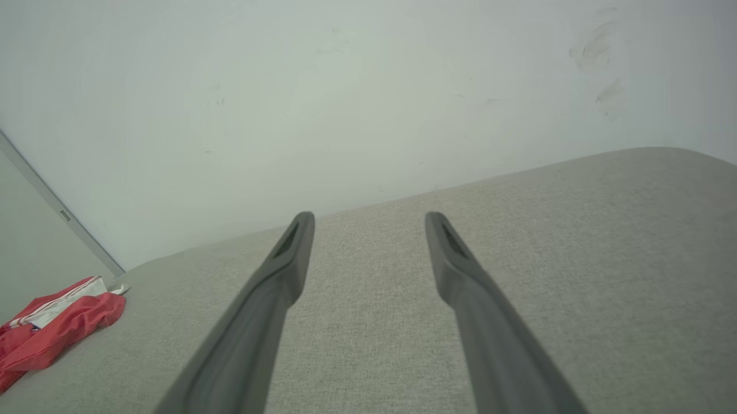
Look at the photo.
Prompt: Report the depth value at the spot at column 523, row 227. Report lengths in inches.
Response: I'd estimate 11.8 inches.

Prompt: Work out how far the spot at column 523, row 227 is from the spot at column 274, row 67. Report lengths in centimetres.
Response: About 53.8 centimetres apart.

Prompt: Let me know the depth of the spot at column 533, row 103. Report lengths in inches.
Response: About 20.9 inches from the camera.

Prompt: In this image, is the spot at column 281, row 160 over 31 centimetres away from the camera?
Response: Yes.

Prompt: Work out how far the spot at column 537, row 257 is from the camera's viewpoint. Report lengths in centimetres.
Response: 26.0 centimetres, roughly.

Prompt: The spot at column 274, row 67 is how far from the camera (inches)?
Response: Roughly 22.3 inches from the viewpoint.

